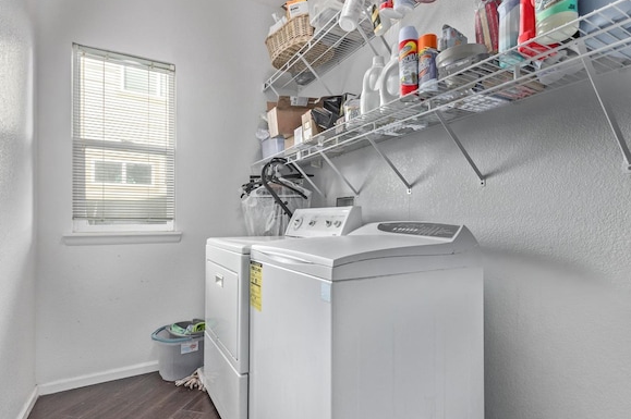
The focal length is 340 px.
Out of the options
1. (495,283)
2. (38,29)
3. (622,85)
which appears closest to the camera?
(622,85)

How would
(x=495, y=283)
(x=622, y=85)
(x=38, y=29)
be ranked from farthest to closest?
(x=38, y=29)
(x=495, y=283)
(x=622, y=85)

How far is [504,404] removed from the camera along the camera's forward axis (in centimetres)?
127

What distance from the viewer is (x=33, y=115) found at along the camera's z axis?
2.08m

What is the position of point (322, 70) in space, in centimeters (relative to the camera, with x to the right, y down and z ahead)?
(5, -103, 251)

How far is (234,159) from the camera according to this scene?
2.79m

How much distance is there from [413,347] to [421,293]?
0.17 metres

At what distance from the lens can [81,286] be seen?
229 cm

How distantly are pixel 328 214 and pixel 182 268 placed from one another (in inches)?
52.4

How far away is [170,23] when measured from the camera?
2.58m

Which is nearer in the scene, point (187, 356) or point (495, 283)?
point (495, 283)

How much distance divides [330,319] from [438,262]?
0.42 m

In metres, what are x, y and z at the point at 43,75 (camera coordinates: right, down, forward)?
(-1.72, -0.85, 2.20)

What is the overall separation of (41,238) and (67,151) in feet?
1.88

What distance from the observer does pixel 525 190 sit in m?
1.22

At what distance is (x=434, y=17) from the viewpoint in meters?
1.61

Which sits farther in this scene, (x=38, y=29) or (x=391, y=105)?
(x=38, y=29)

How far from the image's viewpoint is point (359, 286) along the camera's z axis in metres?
0.97

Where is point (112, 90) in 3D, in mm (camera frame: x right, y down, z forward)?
(-1416, -832, 2428)

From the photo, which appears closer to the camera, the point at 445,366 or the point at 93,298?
the point at 445,366

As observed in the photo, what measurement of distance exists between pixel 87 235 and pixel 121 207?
0.27 m

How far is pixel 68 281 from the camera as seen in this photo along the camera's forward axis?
2.26 meters

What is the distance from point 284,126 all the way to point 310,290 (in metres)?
1.55
